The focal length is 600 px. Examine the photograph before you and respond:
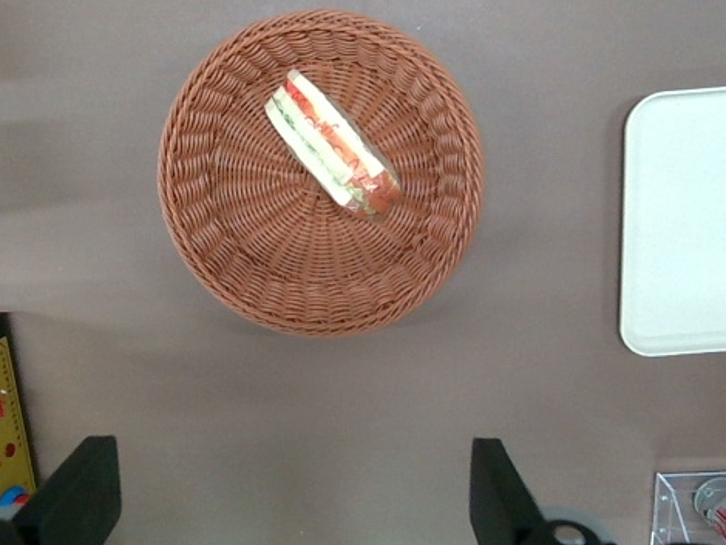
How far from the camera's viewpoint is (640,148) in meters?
0.579

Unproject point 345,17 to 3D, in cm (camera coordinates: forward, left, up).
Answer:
(49.5, 1.5, 21.4)

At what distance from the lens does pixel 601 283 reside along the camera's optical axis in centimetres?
61.7

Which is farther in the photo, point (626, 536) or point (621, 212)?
point (626, 536)

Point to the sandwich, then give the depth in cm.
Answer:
(332,161), 47.1 cm

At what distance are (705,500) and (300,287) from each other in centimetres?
49.5

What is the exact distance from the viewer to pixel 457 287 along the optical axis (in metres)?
0.619

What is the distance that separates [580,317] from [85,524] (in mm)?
573

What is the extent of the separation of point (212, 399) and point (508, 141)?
41.1 centimetres

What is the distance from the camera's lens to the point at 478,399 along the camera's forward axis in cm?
65.2

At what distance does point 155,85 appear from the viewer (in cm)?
56.6

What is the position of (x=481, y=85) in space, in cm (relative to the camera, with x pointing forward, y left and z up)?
(56.6, -11.2, 17.7)

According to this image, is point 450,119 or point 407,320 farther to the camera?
point 407,320

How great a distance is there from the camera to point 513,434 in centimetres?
66.3

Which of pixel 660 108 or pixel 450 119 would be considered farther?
pixel 660 108

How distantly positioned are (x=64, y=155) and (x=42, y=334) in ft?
0.645

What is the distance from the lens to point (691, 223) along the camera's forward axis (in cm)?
59.8

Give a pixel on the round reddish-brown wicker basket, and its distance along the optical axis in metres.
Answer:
(234,240), 0.593 metres

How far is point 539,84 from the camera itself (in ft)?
1.854
